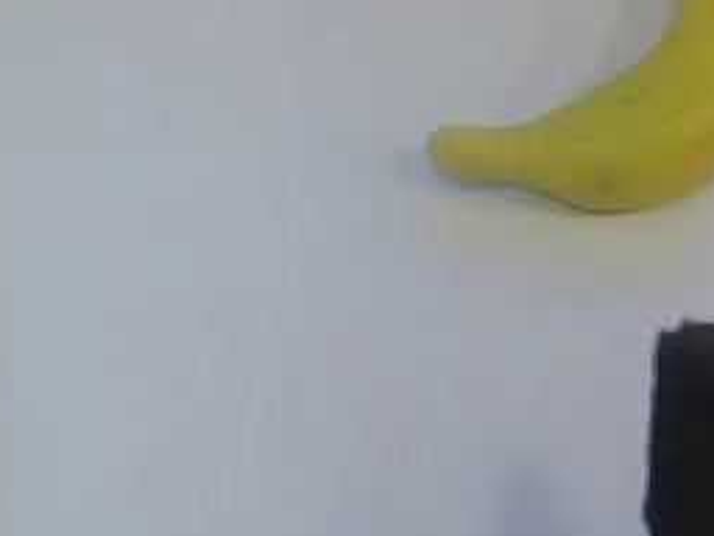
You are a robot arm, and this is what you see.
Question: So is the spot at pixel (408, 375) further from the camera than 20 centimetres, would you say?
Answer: Yes

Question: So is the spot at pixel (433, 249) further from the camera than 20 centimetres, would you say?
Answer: Yes

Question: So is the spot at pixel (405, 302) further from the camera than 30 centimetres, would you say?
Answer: Yes

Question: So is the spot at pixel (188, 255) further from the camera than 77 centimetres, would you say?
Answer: No

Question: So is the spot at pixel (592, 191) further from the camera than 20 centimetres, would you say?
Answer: Yes

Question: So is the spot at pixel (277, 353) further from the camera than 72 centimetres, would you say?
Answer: No

